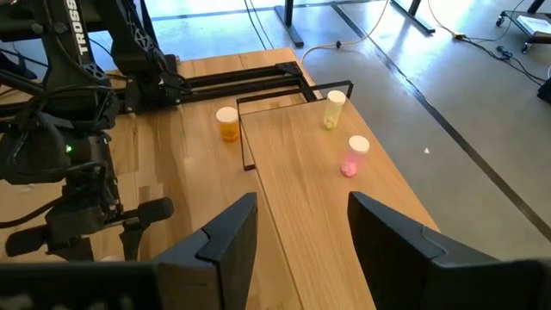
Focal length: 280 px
Q: If the gripper pushed the yellowish bottle near column 334, row 109 sideways away from itself, which way would the yellowish bottle near column 334, row 109 slide, right or left, from the camera's view?
A: right
Q: Moving your eyes downward from the top of the picture, which do you hit first: the pink bottle near column 353, row 156 or the yellowish bottle near column 334, row 109?
A: the yellowish bottle
Q: Is the gripper's horizontal pixel coordinate larger or smaller than the yellowish bottle near column 334, row 109's, when x is measured from the right edge of the camera image?
A: larger
